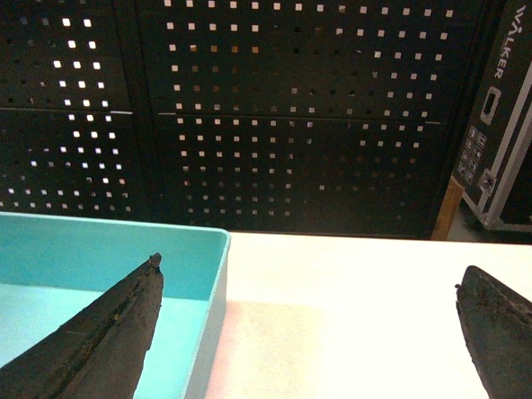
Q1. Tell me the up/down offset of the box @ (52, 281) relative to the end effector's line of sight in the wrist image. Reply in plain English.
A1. That's 9 inches down, gripper frame.

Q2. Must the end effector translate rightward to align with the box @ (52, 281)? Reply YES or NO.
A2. NO

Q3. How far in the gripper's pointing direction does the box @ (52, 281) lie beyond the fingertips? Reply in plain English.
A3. Still 9 inches.

